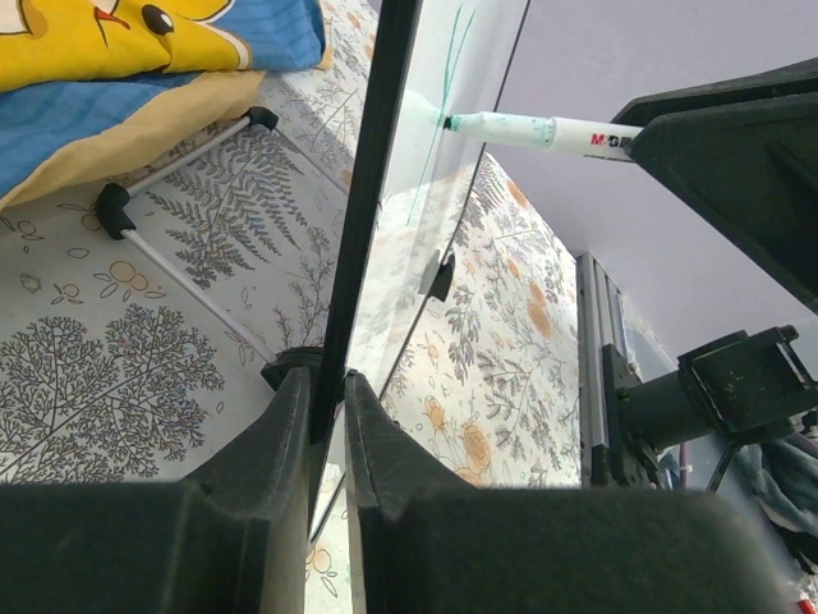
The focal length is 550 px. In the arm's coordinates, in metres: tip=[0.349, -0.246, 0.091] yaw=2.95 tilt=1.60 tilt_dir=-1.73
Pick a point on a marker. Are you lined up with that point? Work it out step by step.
Marker: pixel (593, 140)
Where the gripper would land if lowered straight down: (180, 485)
Error right in the picture ≈ 0.030 m
Error up in the picture ≈ 0.055 m
Picture right, in the arm's axes = (cos(yaw), sin(yaw)) = (cos(2.95), sin(2.95)) = (-0.982, 0.190)
Picture up, in the arm's axes = (-sin(yaw), cos(yaw)) = (-0.190, -0.982)
Move = error right × picture right + error up × picture up = 0.030 × (-0.982, 0.190) + 0.055 × (-0.190, -0.982) = (-0.040, -0.048) m
Goal = tip + move = (0.349, -0.246) + (-0.040, -0.048) = (0.309, -0.294) m
Length of the move = √((-0.040)² + (-0.048)²) = 0.062 m
Lined up (within 0.02 m)? 0.062 ≥ 0.02, so no
